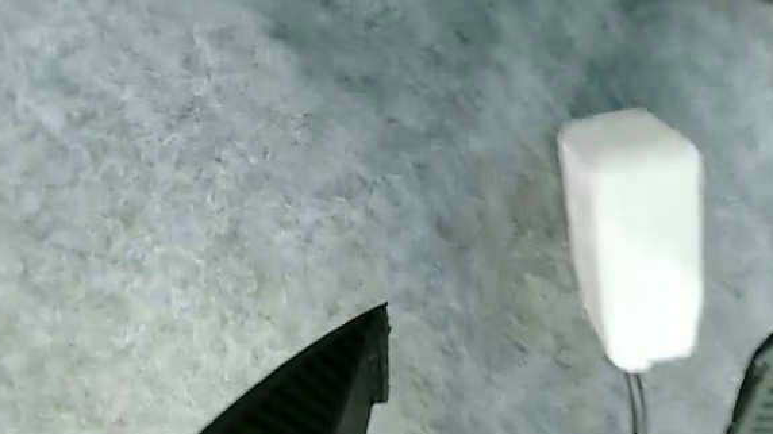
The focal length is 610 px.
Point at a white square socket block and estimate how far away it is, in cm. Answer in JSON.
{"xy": [631, 171], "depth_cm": 10.8}
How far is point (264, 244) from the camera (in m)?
0.148
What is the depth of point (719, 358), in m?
0.159
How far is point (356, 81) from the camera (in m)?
0.133
